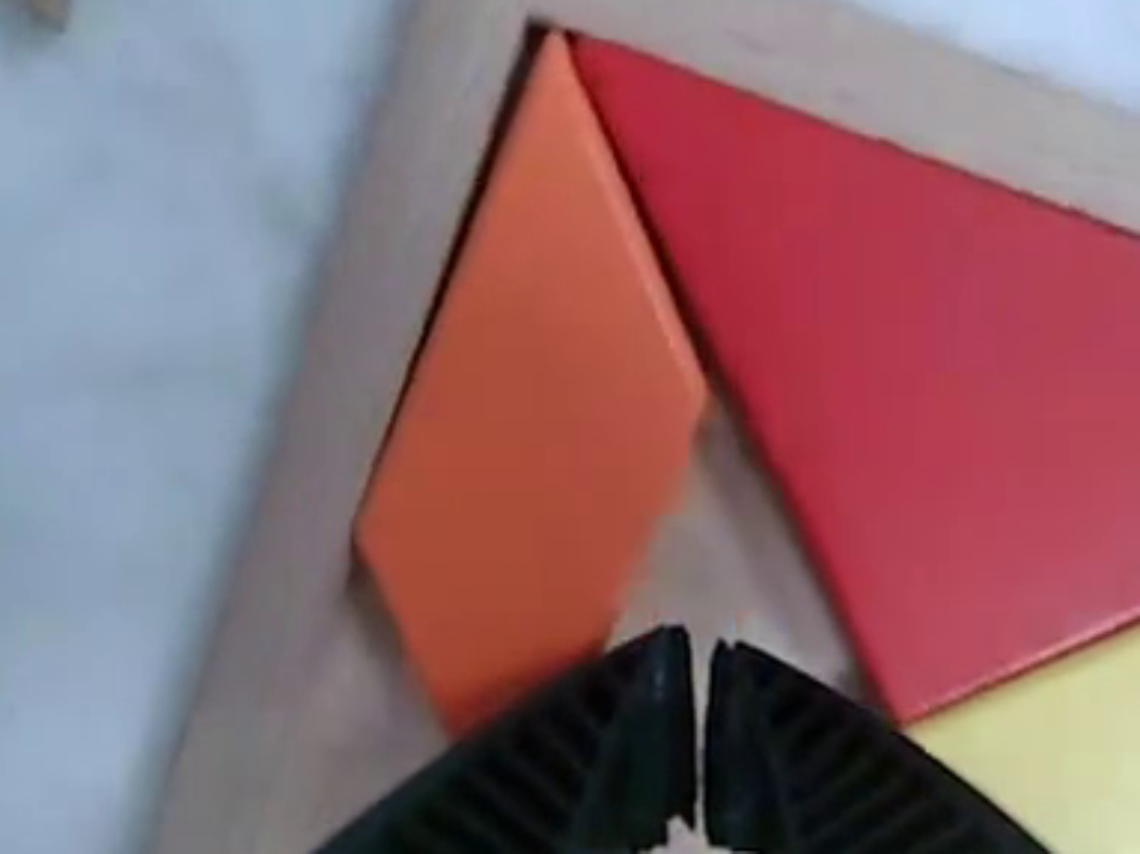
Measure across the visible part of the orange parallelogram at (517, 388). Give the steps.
True span ≈ 2.6 cm
Edges: (419, 351), (689, 453)
Span in the image = sqrt((689 - 419)^2 + (453 - 351)^2) = 289 px
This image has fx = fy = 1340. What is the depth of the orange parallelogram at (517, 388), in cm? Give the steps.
Depth = focal length * true span / span in the image = 1340 * 2.6 / 289 = 12.1 cm
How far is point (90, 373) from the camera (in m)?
0.12
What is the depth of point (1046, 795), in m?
0.12
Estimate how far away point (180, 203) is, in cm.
12.2
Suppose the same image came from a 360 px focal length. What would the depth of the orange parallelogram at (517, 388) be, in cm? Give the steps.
Depth = focal length * true span / span in the image = 360 * 2.6 / 289 = 3.2 cm
